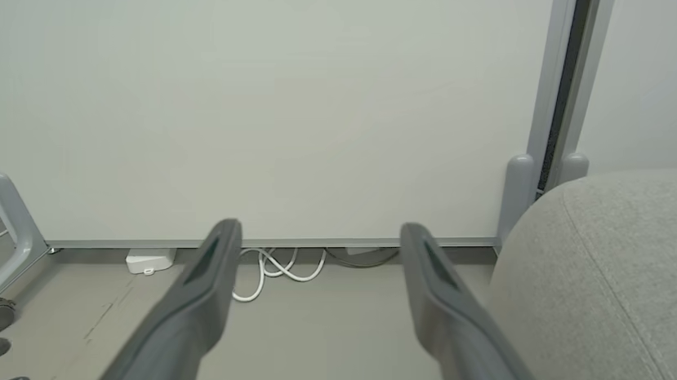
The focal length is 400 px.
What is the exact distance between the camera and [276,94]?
2.054 feet

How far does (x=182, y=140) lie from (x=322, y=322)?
0.40 metres

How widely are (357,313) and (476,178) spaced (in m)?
0.31

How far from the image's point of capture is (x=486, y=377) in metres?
0.07

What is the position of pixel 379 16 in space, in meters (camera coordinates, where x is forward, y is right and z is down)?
(0.561, 0.055, -0.238)

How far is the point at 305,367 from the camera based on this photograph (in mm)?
607

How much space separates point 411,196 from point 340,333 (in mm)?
263

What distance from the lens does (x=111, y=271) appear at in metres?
0.84

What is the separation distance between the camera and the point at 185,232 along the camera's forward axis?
781 mm

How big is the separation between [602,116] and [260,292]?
642 millimetres

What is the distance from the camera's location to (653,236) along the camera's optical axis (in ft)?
0.92

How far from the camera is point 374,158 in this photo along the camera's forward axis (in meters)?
0.67

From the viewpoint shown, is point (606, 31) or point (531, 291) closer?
point (531, 291)

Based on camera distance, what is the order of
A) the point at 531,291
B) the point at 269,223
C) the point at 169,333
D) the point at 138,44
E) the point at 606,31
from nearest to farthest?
the point at 169,333 < the point at 531,291 < the point at 606,31 < the point at 138,44 < the point at 269,223

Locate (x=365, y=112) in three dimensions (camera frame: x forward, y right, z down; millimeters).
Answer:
(631, 41, -121)

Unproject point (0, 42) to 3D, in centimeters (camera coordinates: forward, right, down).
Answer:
(61.5, -54.2, -23.8)

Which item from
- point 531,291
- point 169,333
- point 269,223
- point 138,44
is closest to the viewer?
point 169,333

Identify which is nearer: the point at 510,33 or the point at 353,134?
the point at 510,33

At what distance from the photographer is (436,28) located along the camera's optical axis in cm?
56.3

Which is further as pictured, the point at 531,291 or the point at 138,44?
the point at 138,44

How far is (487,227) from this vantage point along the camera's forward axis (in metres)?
0.72

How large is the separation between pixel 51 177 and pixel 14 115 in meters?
0.13

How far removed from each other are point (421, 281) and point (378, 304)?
65.9 cm
